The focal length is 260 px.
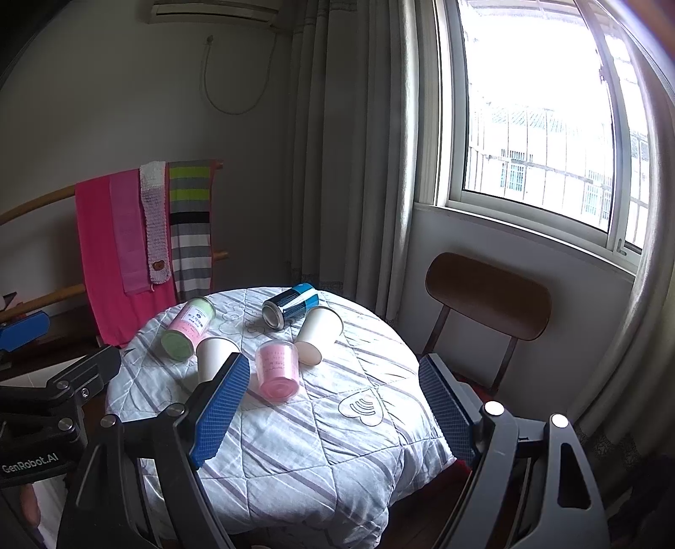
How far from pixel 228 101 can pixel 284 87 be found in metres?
0.406

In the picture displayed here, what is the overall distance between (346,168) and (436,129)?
17.23 inches

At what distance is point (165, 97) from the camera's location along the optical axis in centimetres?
89.7

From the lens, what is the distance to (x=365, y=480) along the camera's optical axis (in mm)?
234

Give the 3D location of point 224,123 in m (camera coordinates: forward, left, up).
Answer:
(1.192, 0.632, 0.962)

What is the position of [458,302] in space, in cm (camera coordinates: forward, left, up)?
(77.0, -40.4, -4.2)

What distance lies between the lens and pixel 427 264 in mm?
946

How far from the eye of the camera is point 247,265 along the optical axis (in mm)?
1570

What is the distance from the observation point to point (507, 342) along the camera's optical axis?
2.282ft

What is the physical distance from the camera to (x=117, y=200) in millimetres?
790

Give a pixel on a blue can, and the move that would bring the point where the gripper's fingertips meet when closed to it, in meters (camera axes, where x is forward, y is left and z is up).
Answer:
(290, 305), offset (0.368, 0.083, 0.005)

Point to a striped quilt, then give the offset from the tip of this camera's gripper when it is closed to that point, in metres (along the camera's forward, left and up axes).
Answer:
(321,438), offset (0.149, 0.015, -0.145)

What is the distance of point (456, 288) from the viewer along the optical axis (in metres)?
0.772

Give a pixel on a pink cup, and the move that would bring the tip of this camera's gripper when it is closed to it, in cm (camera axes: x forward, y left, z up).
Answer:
(276, 370), offset (19.0, 7.3, -6.8)

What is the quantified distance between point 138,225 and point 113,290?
1.037 ft

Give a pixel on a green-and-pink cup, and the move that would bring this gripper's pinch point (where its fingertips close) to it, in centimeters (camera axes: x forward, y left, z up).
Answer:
(187, 328), offset (25.2, 24.2, -2.9)

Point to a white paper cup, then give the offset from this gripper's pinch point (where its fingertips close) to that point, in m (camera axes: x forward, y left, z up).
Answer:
(211, 354), offset (0.197, 0.169, -0.054)

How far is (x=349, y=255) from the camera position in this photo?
1119mm

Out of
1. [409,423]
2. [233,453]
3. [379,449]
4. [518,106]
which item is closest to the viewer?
[233,453]

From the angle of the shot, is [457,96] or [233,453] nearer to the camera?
[233,453]

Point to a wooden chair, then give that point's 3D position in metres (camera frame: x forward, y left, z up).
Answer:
(487, 296), at (0.694, -0.470, -0.022)

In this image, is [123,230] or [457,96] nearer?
[457,96]

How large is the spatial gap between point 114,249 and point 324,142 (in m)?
1.087
